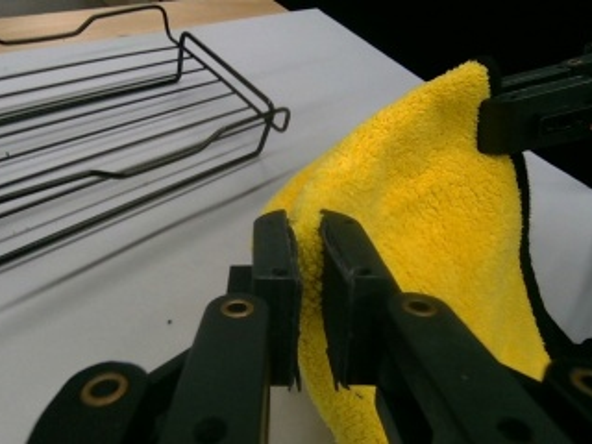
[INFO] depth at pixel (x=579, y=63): 18.0cm
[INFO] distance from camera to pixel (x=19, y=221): 20.8cm
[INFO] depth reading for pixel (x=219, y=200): 26.2cm
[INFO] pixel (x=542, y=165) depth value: 41.4cm
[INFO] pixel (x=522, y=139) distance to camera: 16.5cm
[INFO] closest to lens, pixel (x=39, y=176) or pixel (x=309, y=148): Pixel (x=39, y=176)
